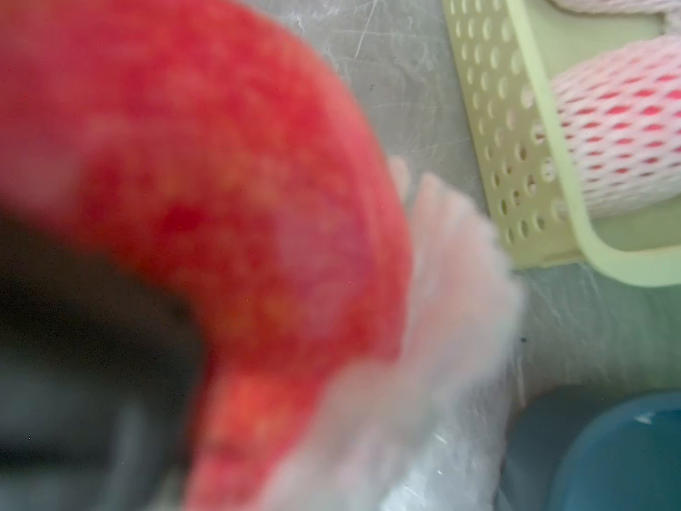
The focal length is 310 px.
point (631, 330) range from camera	0.18 m
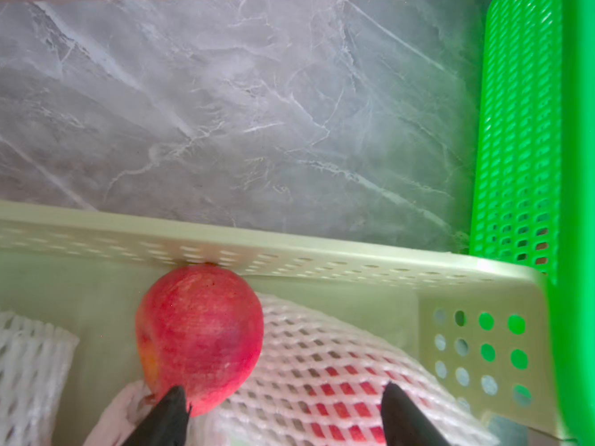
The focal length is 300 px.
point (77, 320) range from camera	0.15 m
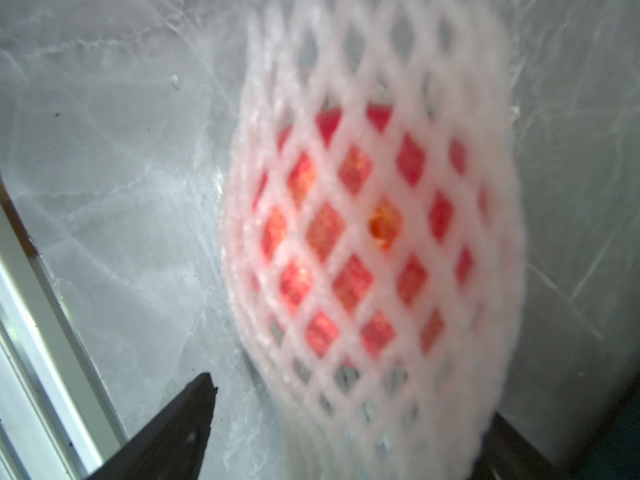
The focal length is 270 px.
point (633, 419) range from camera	0.10 m
